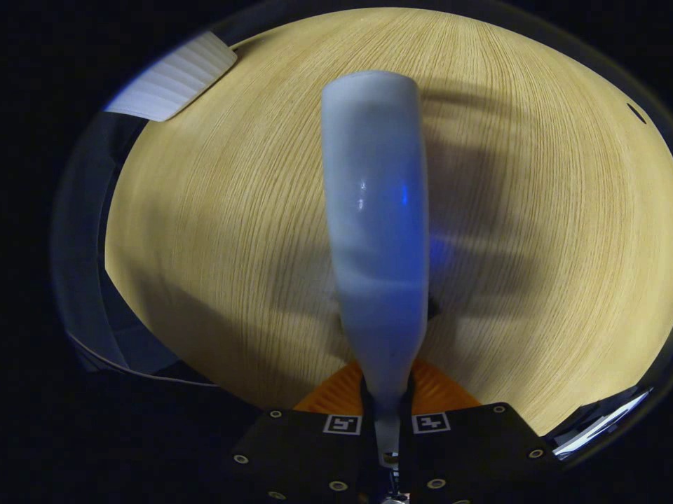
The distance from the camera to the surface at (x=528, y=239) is 4 inches.
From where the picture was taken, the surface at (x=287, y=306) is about 6 inches away.
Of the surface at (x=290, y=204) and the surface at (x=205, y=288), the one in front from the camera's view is the surface at (x=290, y=204).
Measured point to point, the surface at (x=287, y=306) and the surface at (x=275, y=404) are 6 inches apart.
